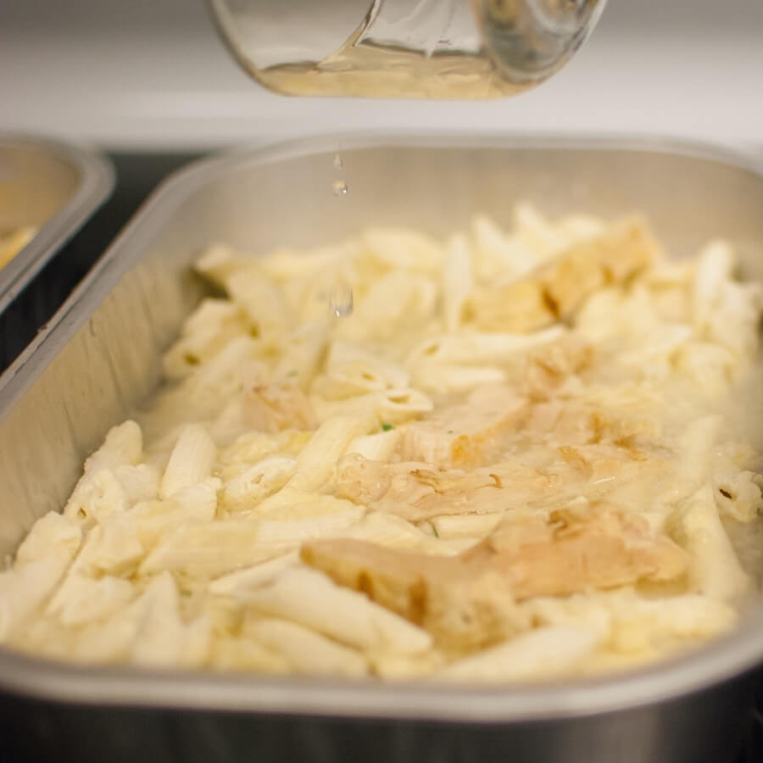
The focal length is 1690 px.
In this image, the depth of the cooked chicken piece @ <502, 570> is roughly 35.7 centimetres.
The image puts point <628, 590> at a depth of 36.6 centimetres.
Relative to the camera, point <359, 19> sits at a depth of 38.4 centimetres.
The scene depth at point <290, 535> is 38.3 centimetres.
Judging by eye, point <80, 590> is 36.5 centimetres from the camera.
